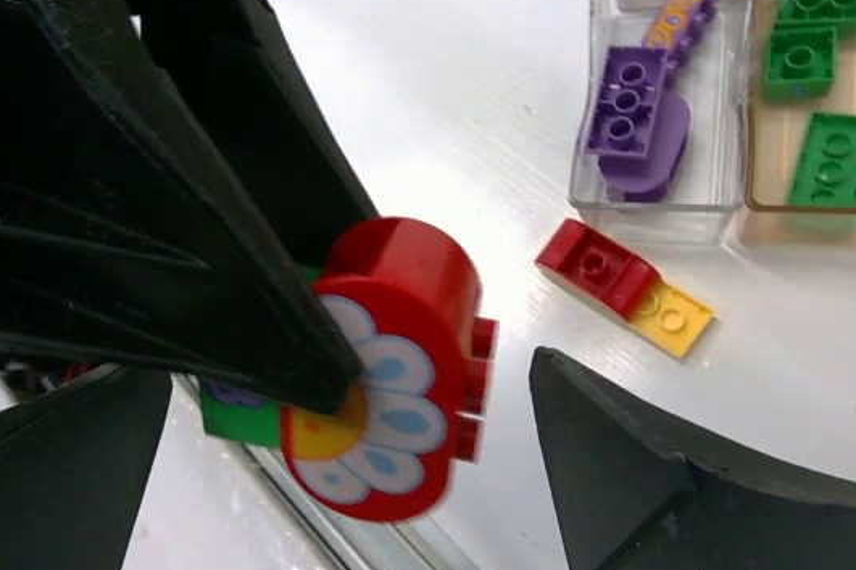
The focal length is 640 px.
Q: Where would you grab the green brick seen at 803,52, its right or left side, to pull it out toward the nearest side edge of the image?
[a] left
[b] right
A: [b] right
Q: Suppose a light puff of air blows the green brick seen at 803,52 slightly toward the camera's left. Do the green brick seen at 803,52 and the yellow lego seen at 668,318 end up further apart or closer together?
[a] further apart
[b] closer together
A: [b] closer together
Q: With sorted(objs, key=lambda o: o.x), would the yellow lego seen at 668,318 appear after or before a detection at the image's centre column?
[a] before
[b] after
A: [b] after
